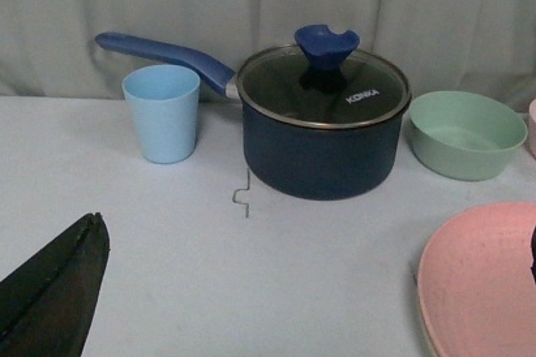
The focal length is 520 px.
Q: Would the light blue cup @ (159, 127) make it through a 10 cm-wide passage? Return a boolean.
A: true
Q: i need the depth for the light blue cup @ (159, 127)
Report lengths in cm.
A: about 51.2 cm
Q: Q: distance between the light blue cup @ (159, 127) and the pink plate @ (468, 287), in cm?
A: about 30.8 cm
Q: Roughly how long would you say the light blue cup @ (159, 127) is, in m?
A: about 0.103 m
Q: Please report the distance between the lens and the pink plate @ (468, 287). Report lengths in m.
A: about 0.399 m
